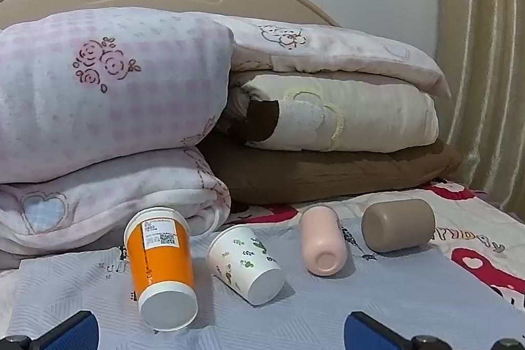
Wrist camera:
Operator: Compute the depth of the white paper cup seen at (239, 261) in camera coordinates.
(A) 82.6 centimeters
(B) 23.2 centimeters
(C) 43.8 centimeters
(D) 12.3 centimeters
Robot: C
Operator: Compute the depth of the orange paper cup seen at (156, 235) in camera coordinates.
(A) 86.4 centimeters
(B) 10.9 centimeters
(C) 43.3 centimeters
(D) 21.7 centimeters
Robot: C
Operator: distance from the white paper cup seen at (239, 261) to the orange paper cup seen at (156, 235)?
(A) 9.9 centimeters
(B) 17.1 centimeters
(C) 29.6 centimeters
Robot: A
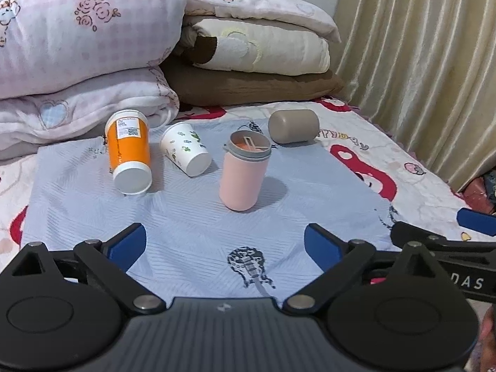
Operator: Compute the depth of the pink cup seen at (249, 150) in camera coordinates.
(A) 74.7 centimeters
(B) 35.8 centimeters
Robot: B
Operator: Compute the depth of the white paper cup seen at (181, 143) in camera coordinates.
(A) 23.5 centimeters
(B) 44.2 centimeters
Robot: B
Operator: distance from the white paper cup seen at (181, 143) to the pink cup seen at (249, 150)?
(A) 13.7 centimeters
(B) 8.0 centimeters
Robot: A
